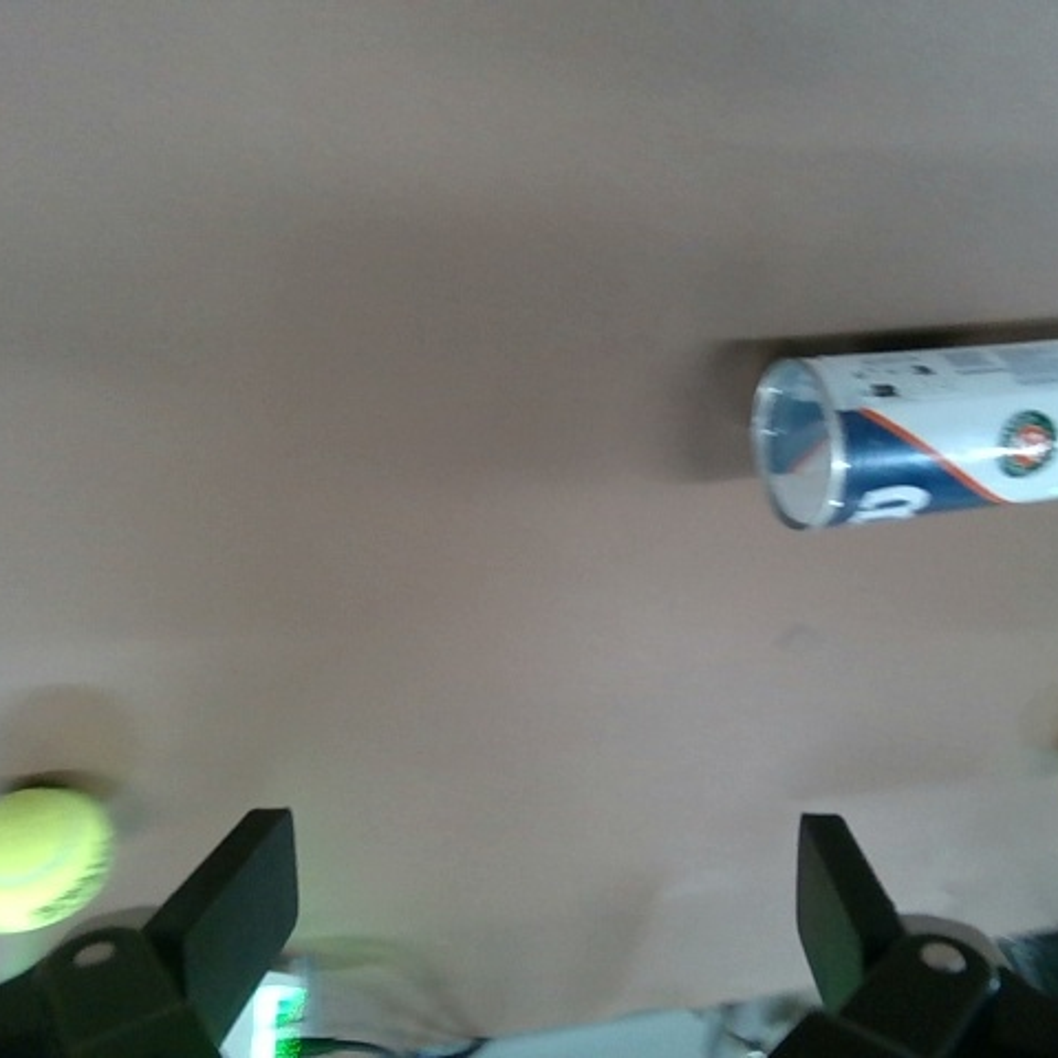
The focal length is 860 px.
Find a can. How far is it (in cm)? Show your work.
Position in the image: (918, 430)
Opposite edges: (991, 346), (1004, 504)
Size in the image = √((1004 − 991)² + (504 − 346)²) = 159 px
True size ≈ 7.0 cm
Distance = focal length × true size / size in the image = 860 × 7.0 / 159 = 37.9 cm
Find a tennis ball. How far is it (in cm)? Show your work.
Position in the image: (31, 858)
Opposite edges: (26, 790), (26, 931)
Size in the image = 931 − 790 = 141 px
True size ≈ 6.6 cm
Distance = focal length × true size / size in the image = 860 × 6.6 / 141 = 40.3 cm
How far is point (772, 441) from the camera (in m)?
0.387
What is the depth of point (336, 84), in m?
0.277
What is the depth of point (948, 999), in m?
0.096
